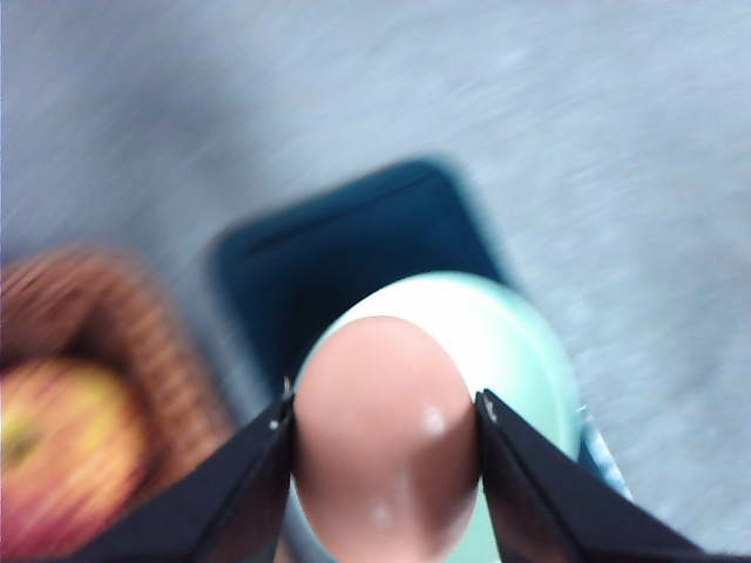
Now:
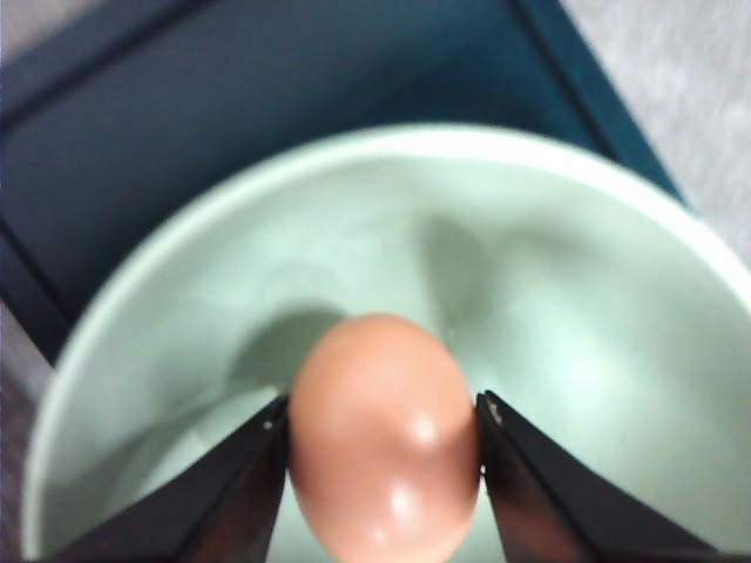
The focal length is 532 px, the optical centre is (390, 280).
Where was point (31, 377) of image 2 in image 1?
[236, 368]
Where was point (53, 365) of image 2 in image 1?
[251, 363]
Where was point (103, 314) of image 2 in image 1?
[344, 323]
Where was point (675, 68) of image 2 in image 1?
[530, 271]
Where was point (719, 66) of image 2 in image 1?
[548, 273]
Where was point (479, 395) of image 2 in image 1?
on the gripper
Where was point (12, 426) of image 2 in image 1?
[220, 392]
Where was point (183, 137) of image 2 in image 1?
[327, 269]
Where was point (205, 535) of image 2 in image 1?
on the gripper
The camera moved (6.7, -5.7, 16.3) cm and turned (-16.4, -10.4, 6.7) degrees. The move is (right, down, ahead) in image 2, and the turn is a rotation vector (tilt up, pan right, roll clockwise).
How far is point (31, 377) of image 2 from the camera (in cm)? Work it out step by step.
In image 1: (236, 368)
Lens distortion: small
With the camera's turn undone = (236, 368) rotated by (16.4, 10.4, -6.7) degrees = (340, 225)
Parallax in x = 340 - 31 = 309 px
Pixels from centre = 340 - 390 = -50 px
Depth = (focal length * move right - pixels from centre * move ahead) / parallax = (532 * 6.7 - (-50) * 16.3) / 309 = (3564.4 - (-815)) / 309 = 4379.4 / 309 = 14.2 cm
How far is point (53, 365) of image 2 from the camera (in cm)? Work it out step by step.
In image 1: (251, 363)
Lens distortion: small
With the camera's turn undone = (251, 363) rotated by (16.4, 10.4, -6.7) degrees = (353, 219)
Parallax in x = 353 - 53 = 300 px
Pixels from centre = 353 - 390 = -37 px
Depth = (focal length * move right - pixels from centre * move ahead) / parallax = (532 * 6.7 - (-37) * 16.3) / 300 = (3564.4 - (-603.1)) / 300 = 4167.5 / 300 = 13.9 cm
